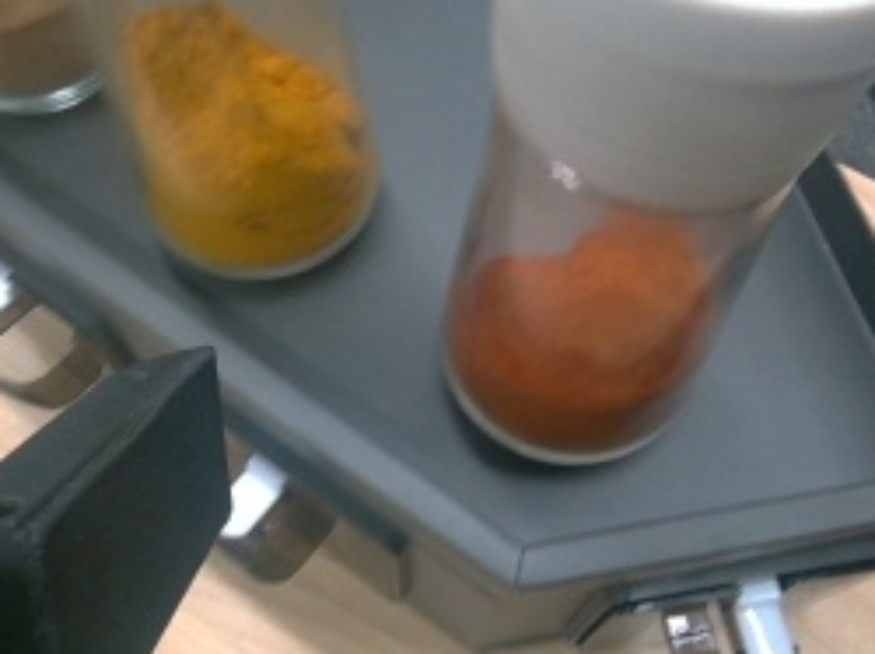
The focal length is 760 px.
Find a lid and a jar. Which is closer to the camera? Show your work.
Lid: at (705, 26), depth ~ 8.8 cm
Jar: at (218, 40), depth ~ 14.3 cm
Compare the depths: 8.8 < 14.3
Closer: lid
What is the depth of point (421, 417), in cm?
19.3
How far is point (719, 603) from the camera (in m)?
0.197
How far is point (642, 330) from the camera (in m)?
0.142
